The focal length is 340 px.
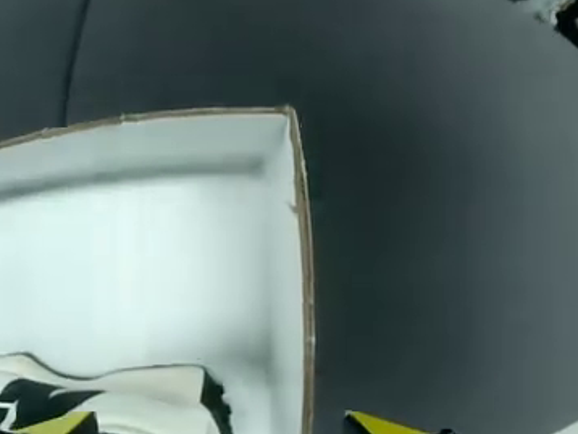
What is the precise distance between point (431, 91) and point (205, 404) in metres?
0.353

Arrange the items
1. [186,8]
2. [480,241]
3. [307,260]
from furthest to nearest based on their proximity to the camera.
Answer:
[480,241] > [186,8] > [307,260]

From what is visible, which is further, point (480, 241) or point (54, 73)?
point (480, 241)

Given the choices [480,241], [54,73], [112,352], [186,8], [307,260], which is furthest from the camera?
[480,241]

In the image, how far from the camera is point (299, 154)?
0.545 ft

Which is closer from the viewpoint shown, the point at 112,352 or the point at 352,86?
the point at 112,352

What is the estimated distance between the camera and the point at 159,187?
0.248 m

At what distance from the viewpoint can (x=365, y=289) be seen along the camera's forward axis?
10.69 inches

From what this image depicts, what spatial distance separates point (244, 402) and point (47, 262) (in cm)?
19.8

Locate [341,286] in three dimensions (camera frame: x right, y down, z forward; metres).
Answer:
(0.043, 0.054, 0.267)

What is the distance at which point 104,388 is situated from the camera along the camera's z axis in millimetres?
185

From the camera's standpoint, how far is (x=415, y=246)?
287 mm

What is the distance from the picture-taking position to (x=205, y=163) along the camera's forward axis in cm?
24.8

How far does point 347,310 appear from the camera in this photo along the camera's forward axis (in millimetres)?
266

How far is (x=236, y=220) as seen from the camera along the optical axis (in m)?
0.256

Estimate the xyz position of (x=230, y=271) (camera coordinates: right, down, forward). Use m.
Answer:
(-0.044, 0.041, 0.250)

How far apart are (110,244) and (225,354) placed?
0.123m

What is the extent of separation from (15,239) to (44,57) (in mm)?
182

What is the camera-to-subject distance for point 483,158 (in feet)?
1.053

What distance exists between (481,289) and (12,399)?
417 millimetres

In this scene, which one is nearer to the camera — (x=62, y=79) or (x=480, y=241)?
(x=62, y=79)

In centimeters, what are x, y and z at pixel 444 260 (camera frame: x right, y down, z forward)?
(14.6, 3.3, 29.2)

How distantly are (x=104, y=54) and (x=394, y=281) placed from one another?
326mm
